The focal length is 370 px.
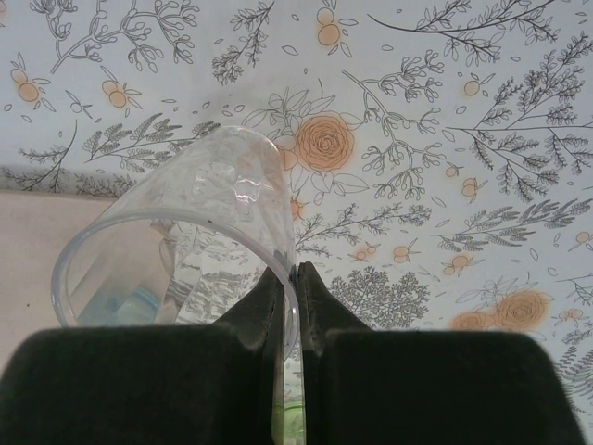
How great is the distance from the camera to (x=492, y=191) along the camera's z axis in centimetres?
25.6

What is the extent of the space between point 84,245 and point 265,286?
6.6 centimetres

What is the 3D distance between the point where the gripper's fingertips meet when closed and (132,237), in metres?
0.07

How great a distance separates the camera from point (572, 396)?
0.35 m

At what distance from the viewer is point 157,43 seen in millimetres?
218

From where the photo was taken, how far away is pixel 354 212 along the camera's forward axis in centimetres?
26.6

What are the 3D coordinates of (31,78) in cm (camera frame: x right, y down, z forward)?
(-16.9, -9.1, 22.9)

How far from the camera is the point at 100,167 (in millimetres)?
255

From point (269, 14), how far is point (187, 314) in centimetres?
17.1

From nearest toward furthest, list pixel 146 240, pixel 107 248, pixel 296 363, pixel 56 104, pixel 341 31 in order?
pixel 107 248, pixel 146 240, pixel 341 31, pixel 56 104, pixel 296 363

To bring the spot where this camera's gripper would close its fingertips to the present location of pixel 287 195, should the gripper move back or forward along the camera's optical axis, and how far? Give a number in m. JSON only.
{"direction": "forward", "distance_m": 0.106}

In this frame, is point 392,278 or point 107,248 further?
point 392,278

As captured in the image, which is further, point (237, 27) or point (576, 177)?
point (576, 177)

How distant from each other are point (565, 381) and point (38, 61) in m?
0.50

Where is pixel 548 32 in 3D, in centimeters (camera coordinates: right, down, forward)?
(14.5, -10.9, 21.0)

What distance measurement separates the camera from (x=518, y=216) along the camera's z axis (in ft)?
0.87

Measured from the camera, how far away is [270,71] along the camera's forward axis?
22.3 centimetres

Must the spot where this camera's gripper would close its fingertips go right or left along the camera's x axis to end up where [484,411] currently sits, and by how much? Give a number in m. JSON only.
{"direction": "right", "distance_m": 0.017}

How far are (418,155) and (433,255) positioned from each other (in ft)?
0.27

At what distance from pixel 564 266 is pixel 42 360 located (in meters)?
0.34

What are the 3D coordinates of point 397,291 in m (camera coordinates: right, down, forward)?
(0.082, 0.058, 0.298)

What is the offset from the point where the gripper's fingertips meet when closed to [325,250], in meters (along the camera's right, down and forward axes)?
(0.023, 0.004, 0.133)

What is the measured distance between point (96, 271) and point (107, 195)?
145mm

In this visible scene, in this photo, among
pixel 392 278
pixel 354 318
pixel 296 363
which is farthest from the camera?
pixel 296 363

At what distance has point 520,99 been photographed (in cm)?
22.7

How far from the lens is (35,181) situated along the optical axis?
261 millimetres

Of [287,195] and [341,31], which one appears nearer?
[341,31]
